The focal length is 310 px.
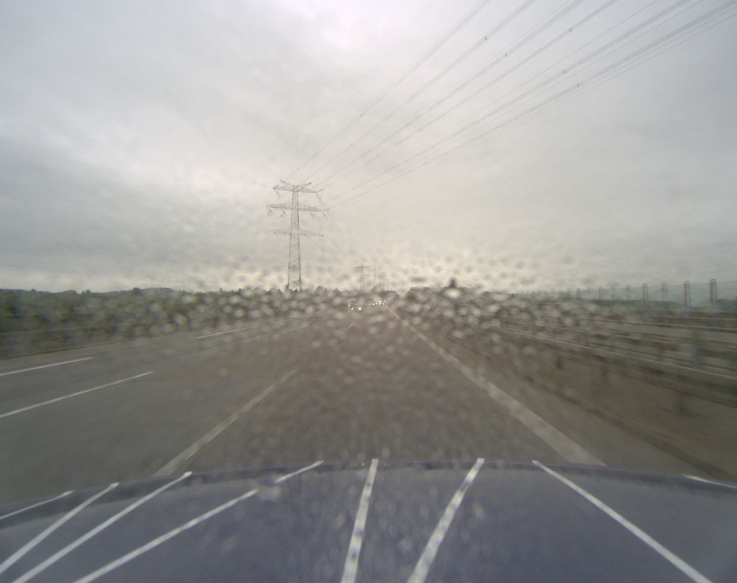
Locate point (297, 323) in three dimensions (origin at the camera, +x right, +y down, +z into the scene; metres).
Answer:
(-6.13, 2.81, 27.01)

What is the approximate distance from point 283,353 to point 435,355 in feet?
17.7

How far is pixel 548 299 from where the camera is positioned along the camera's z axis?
46292 mm

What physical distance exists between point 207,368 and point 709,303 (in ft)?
111

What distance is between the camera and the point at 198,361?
10.3 metres

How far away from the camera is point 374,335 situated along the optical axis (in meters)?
16.0

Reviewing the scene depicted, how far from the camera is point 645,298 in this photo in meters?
29.2

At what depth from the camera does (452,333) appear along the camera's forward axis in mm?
15604

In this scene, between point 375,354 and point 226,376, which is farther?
point 375,354

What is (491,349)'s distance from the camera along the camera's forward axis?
1030cm

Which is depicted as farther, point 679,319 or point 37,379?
point 679,319

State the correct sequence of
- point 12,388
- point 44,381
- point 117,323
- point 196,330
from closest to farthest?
point 12,388, point 44,381, point 117,323, point 196,330

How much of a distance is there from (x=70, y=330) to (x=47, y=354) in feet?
12.1

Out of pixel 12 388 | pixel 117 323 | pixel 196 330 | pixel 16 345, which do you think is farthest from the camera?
pixel 196 330

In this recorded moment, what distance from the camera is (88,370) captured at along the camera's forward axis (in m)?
9.14

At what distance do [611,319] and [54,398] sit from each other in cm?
1666

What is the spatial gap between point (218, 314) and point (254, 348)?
64.8 ft

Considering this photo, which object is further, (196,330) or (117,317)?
(196,330)

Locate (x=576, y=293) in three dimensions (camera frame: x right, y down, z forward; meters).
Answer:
(27.01, 0.31, 39.90)

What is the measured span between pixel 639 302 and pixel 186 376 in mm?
38089

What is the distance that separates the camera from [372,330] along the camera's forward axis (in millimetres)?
18832

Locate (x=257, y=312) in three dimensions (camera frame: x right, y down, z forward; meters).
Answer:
(-13.80, 2.66, 38.98)

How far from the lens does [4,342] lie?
12099 mm
